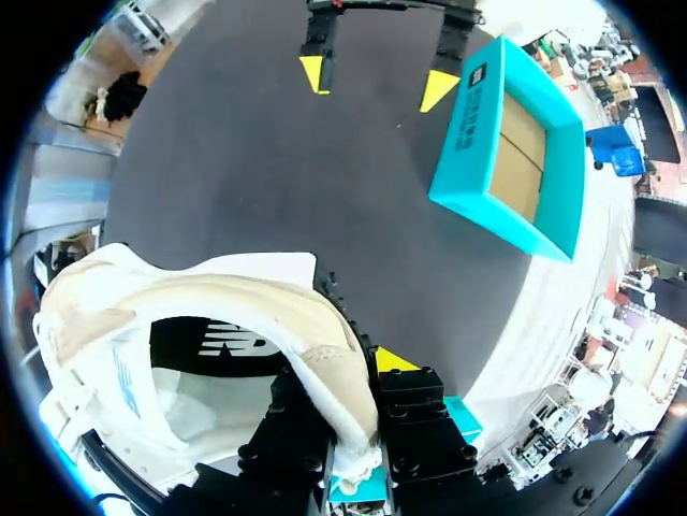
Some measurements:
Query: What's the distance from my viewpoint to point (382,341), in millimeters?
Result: Roughly 405 millimeters.
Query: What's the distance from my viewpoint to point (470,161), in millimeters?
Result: Roughly 259 millimeters.
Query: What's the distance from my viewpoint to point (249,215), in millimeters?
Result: Roughly 316 millimeters.
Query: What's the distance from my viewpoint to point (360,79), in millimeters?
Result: Roughly 294 millimeters.
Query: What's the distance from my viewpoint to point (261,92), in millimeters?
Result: Roughly 272 millimeters.
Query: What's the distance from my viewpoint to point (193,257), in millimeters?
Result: Roughly 310 millimeters.
